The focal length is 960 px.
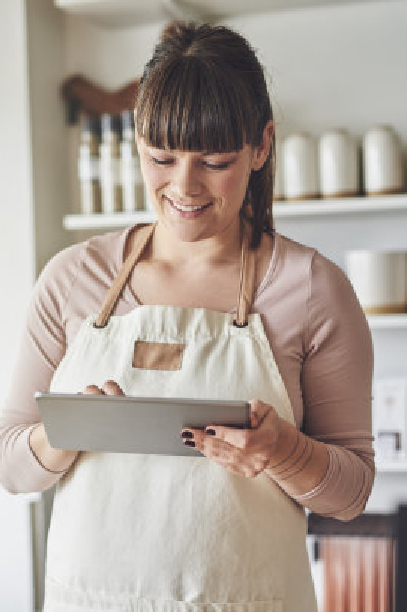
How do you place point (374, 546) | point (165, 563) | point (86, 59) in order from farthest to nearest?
point (86, 59) > point (374, 546) > point (165, 563)

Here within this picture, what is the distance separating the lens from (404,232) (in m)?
2.81

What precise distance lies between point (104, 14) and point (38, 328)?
1664 mm

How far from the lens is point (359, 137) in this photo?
281cm

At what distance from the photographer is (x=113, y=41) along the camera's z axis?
3031 mm

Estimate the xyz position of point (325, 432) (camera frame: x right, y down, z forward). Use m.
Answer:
(0.18, 0.18, 1.38)

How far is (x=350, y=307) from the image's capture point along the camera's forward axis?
55.1 inches

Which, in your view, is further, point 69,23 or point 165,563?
point 69,23

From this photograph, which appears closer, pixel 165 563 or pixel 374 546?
pixel 165 563

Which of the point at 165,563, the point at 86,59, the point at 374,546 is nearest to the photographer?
the point at 165,563

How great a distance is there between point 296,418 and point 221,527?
197 mm

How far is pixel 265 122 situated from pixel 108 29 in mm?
1724

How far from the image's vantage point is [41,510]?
2.73 metres

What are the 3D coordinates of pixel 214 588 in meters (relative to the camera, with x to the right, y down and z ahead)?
(0.01, 0.38, 1.27)

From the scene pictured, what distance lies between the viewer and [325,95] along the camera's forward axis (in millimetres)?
2859

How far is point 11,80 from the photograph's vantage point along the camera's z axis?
2.79 meters

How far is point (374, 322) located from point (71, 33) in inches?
52.2

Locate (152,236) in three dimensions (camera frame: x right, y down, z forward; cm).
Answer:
(-8, -11, 151)

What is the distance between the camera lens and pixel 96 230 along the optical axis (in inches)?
118

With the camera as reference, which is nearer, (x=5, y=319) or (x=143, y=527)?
(x=143, y=527)

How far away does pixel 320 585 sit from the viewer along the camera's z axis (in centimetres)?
258

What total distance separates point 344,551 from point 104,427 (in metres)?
1.57

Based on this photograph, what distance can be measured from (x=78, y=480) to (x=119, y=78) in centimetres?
192
